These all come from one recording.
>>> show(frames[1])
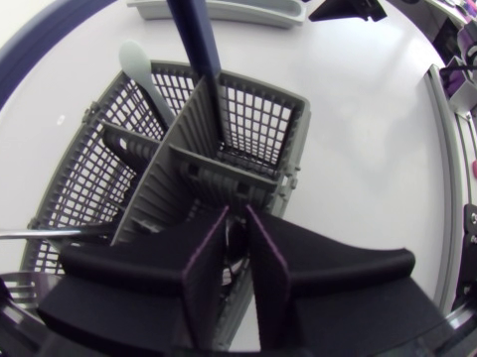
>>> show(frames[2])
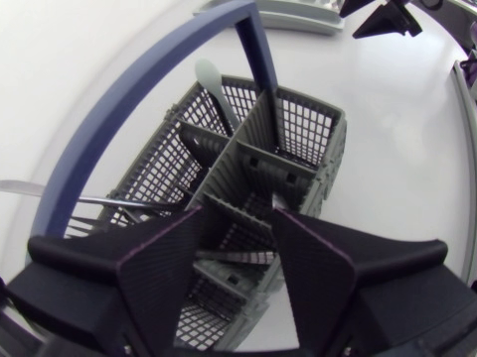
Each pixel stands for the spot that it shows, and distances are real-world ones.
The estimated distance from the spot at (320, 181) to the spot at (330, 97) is 0.22 meters.
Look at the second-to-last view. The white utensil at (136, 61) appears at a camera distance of 0.15 meters.
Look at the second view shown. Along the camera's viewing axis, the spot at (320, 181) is 0.16 meters out.
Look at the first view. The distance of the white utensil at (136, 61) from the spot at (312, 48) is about 0.29 meters.
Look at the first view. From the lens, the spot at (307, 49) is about 0.31 meters away.
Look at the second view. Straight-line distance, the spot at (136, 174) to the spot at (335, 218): 0.22 meters.
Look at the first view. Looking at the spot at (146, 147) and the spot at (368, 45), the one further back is the spot at (368, 45).
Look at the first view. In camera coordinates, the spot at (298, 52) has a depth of 0.31 meters.
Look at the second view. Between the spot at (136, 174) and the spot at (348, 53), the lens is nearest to the spot at (136, 174).
